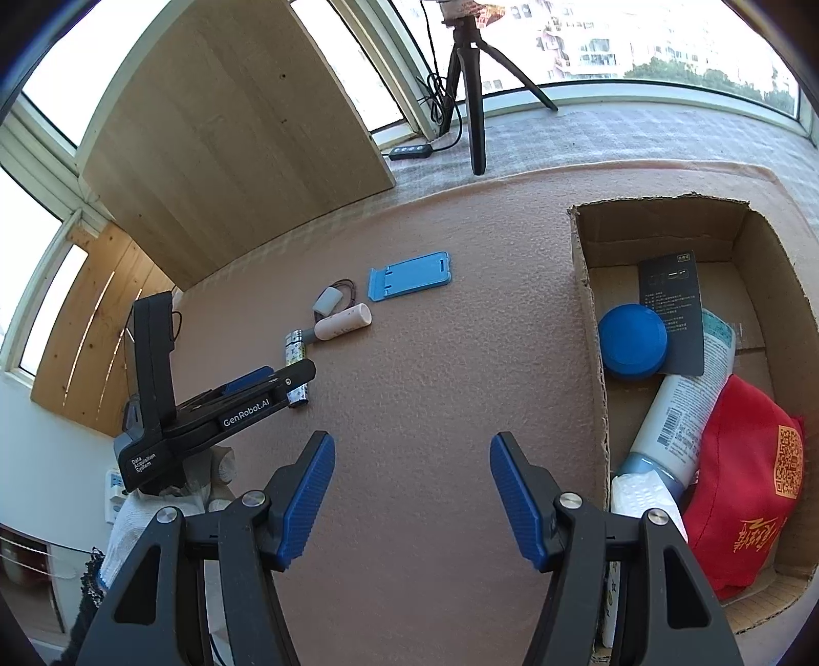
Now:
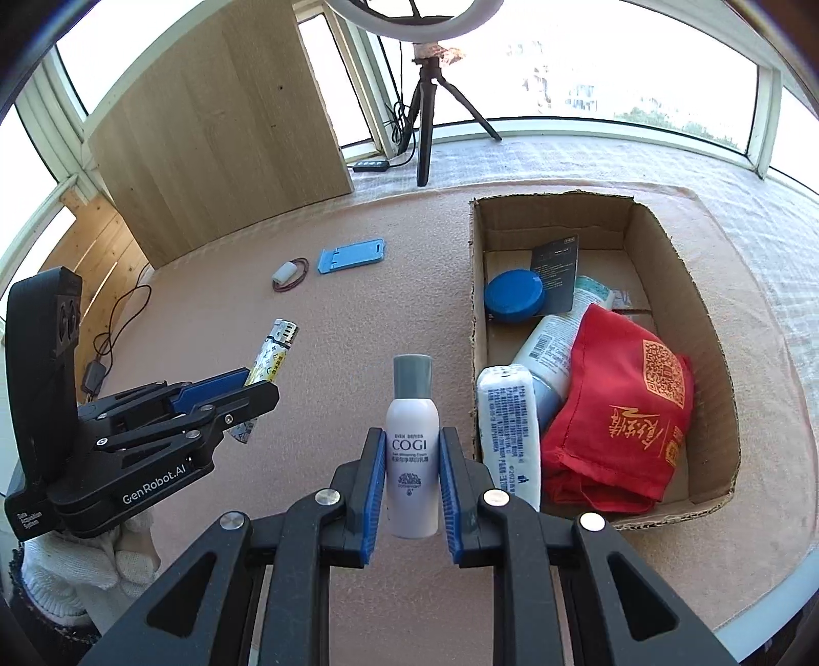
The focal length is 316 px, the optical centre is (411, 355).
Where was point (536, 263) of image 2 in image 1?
[647, 287]
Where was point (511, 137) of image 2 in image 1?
[567, 105]
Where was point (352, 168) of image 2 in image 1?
[388, 156]
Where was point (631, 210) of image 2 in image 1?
[746, 219]
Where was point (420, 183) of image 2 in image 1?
[477, 171]
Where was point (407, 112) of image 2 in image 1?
[445, 85]
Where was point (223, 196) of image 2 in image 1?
[241, 209]
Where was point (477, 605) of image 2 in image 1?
out of view
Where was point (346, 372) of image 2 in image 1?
[424, 443]
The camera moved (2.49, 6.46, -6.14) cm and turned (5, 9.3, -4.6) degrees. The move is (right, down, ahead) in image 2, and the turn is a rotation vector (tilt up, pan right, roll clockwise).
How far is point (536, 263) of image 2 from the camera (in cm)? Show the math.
In image 1: (647, 287)
Lens distortion: too large to triangulate
Estimated depth ≈ 26.4 cm
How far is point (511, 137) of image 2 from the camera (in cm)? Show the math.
In image 1: (567, 105)
Lens distortion: too large to triangulate
Estimated depth ≈ 43.6 cm
